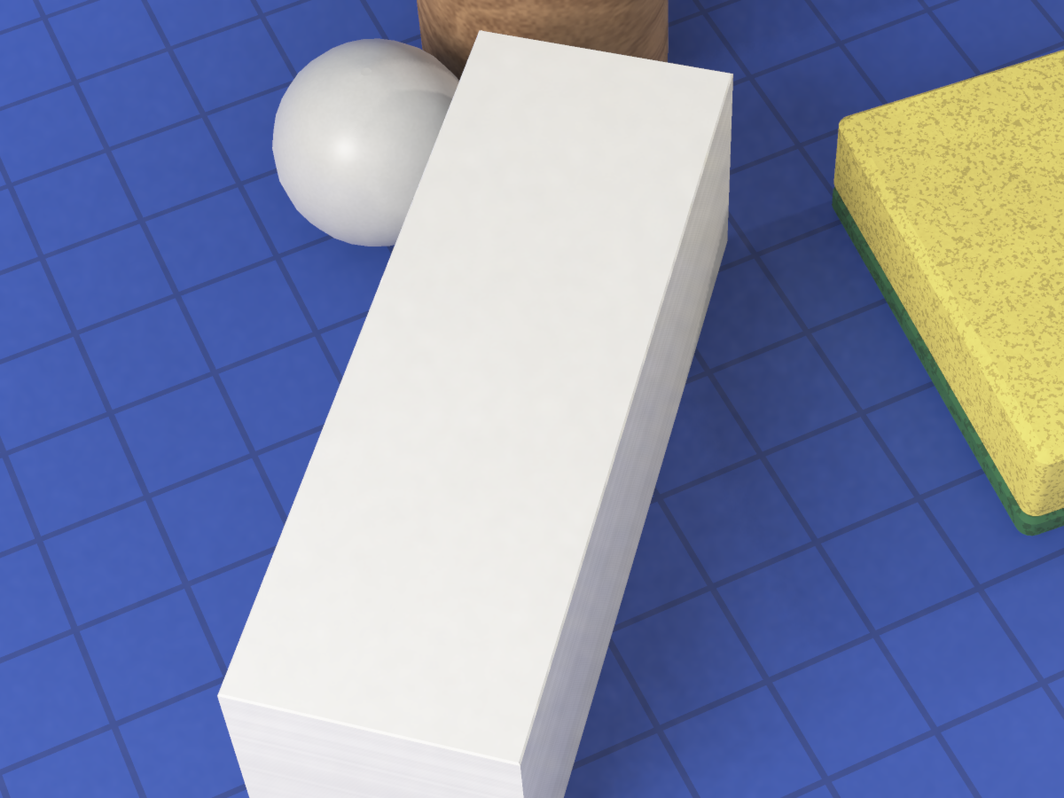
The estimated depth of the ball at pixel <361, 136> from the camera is 0.477 m.
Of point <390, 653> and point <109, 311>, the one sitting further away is point <109, 311>.
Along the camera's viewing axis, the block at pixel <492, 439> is 0.417 m out.
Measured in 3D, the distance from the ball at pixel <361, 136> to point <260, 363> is 0.052 m.
